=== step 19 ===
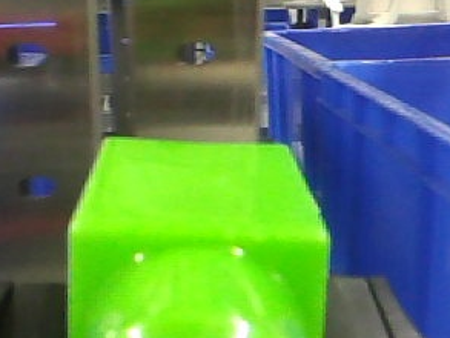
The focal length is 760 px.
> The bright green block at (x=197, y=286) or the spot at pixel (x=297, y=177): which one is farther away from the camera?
spot at pixel (x=297, y=177)
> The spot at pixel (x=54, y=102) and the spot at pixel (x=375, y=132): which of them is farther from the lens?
spot at pixel (x=375, y=132)
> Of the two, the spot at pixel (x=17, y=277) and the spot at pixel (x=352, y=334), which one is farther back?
spot at pixel (x=17, y=277)
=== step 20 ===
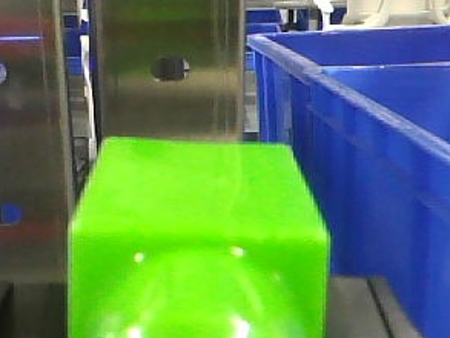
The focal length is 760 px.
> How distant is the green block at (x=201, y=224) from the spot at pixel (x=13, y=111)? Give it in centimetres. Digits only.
16
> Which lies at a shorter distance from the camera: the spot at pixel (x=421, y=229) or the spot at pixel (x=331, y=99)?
spot at pixel (x=421, y=229)
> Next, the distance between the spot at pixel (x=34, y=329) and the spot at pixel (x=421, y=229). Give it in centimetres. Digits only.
30
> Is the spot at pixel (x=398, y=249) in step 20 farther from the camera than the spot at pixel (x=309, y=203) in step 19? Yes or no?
Yes
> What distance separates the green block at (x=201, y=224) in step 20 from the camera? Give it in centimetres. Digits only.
9
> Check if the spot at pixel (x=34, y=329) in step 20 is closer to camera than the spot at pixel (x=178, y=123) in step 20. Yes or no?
Yes
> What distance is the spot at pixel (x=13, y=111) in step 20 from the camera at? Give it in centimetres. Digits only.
24
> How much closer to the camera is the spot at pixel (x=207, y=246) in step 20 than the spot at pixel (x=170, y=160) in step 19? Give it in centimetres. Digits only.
2
